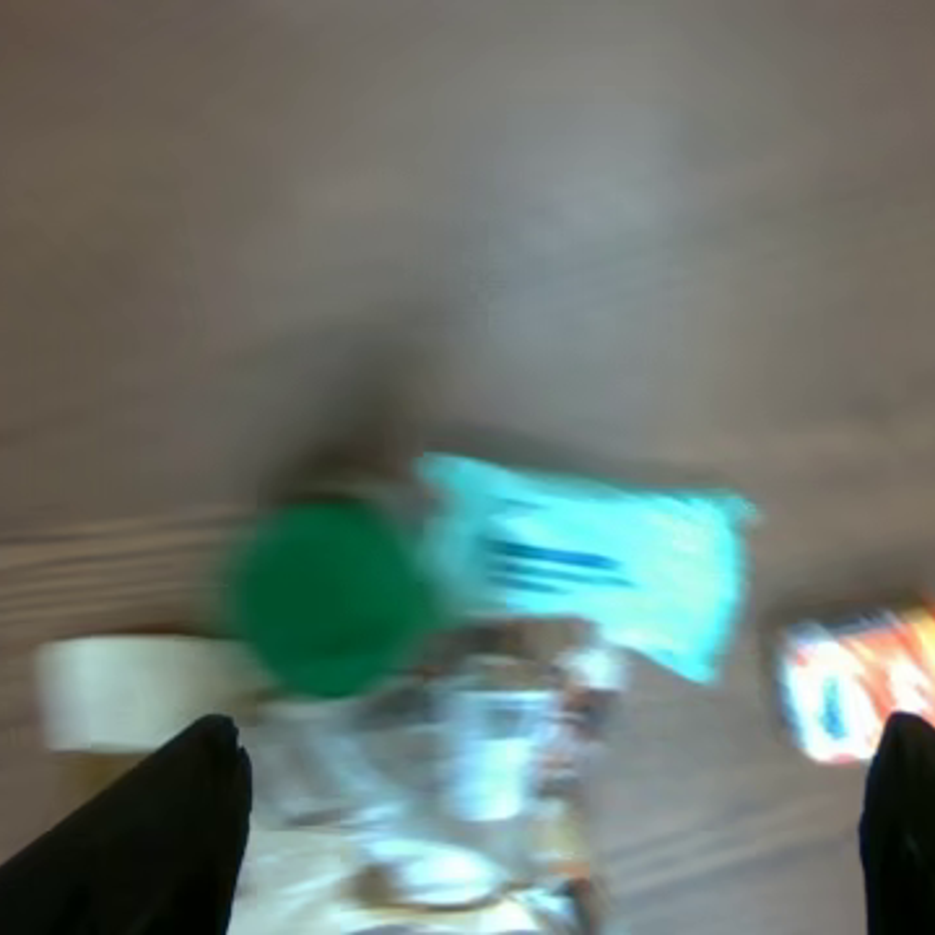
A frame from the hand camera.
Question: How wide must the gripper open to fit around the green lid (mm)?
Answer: Around 56 mm.

